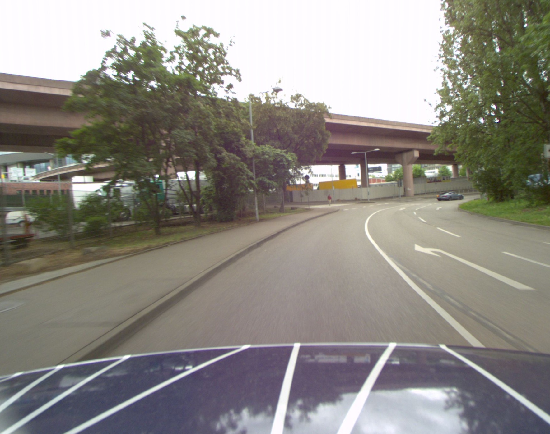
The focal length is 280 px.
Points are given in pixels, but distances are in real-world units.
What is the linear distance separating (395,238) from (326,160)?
66279mm

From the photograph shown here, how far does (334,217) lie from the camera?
21058 mm

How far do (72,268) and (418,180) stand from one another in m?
80.7

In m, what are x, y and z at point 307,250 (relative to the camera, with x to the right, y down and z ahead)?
(1.06, 1.06, 8.93)

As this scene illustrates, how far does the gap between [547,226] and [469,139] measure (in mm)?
9831

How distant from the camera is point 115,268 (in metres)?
7.41

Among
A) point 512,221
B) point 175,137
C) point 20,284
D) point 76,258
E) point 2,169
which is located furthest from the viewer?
point 2,169

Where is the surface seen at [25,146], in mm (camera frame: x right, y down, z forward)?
(-36816, -10590, 44975)

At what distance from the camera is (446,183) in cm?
7369

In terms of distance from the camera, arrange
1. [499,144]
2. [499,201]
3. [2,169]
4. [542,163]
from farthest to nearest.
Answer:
[2,169] → [499,201] → [499,144] → [542,163]

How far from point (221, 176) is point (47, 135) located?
146 ft

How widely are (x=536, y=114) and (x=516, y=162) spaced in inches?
114

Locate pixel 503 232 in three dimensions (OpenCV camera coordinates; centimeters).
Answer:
(943, 64, 1096)

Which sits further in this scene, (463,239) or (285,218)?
(285,218)

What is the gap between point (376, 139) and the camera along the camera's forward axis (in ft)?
172

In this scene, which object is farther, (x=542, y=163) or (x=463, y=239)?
(x=542, y=163)

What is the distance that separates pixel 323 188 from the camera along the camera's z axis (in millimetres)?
58478

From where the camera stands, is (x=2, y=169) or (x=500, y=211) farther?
(x=2, y=169)

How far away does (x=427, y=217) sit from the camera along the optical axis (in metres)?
17.7

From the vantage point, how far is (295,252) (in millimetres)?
8910

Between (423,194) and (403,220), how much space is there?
154 feet

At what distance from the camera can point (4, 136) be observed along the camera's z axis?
142 feet

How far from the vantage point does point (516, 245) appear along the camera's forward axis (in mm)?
8241
